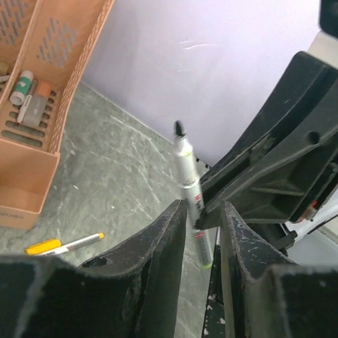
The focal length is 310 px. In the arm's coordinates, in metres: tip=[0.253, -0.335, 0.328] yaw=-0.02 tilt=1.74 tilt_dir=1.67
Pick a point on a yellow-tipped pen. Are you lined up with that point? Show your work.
Yellow-tipped pen: at (76, 243)
Where the gripper would land, going straight down: (200, 209)
Gap right in the picture ~ -0.019 m
Gap up in the picture ~ 0.162 m, after correcting for the viewing angle (in raw pixels, the point is below the landing spot)
Picture right, in the arm's axes = (cos(yaw), sin(yaw)) = (cos(-0.02), sin(-0.02)) = (1.000, -0.020)
Picture up, in the arm's axes = (-sin(yaw), cos(yaw)) = (0.020, 1.000)
Move = gap right * picture right + gap up * picture up = -0.019 * (1.000, -0.020) + 0.162 * (0.020, 1.000) = (-0.016, 0.162) m
New position = tip + move = (0.253, -0.335) + (-0.016, 0.162) = (0.237, -0.173) m
Distance to move = sqrt((-0.016)**2 + 0.162**2) = 0.163 m
Lined up (within 0.02 m)? 0.163 >= 0.02, so no
